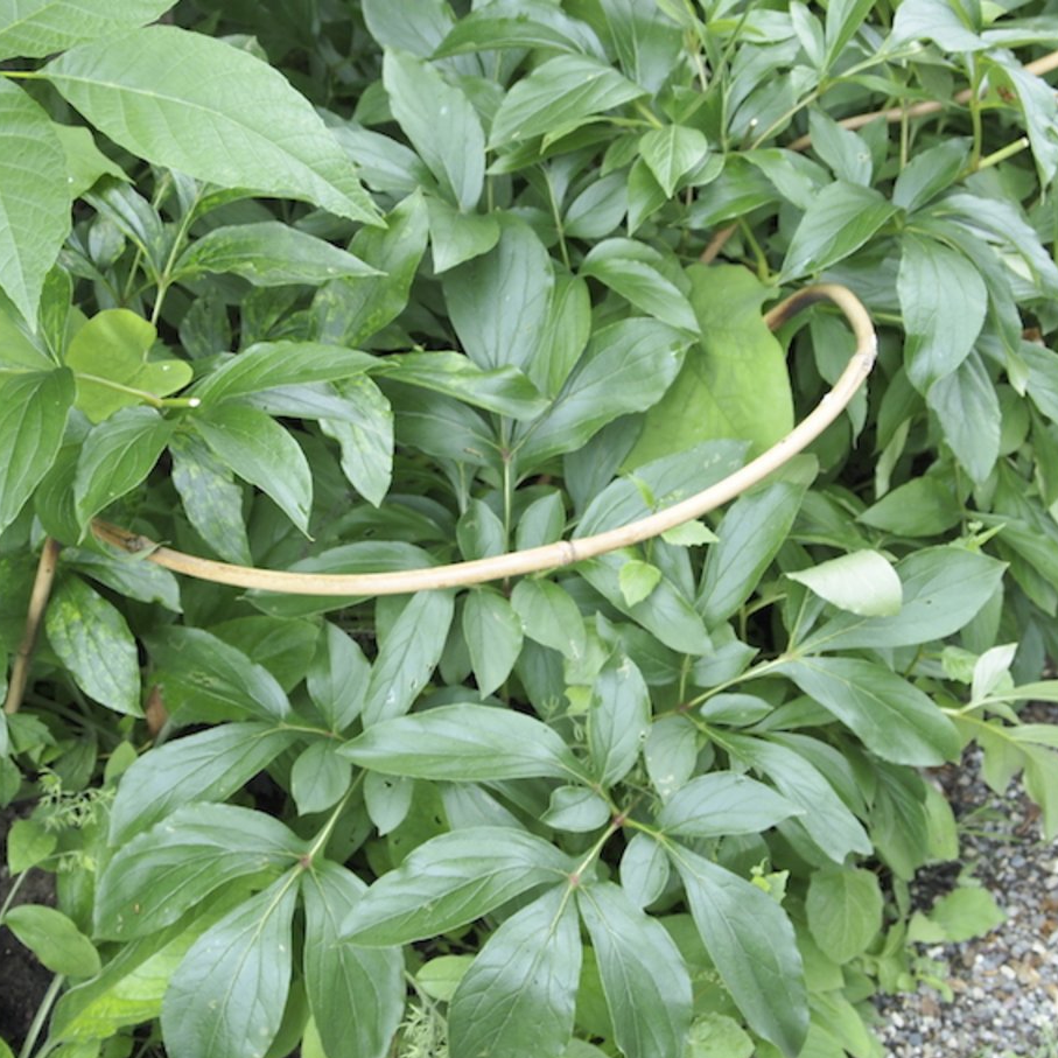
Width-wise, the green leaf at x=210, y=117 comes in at 2.0 inches.
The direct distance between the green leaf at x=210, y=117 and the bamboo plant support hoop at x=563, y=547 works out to 12.3 inches.
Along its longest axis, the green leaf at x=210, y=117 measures 5.3 inches.
